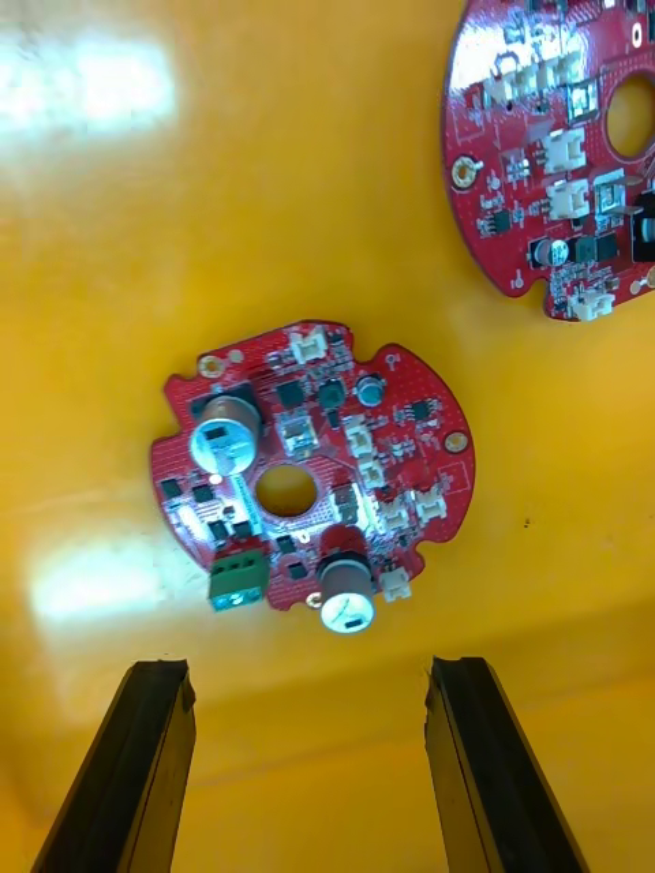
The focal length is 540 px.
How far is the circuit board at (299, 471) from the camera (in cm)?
15.5
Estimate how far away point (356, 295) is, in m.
0.14
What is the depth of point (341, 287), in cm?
14.2
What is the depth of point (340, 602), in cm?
15.2
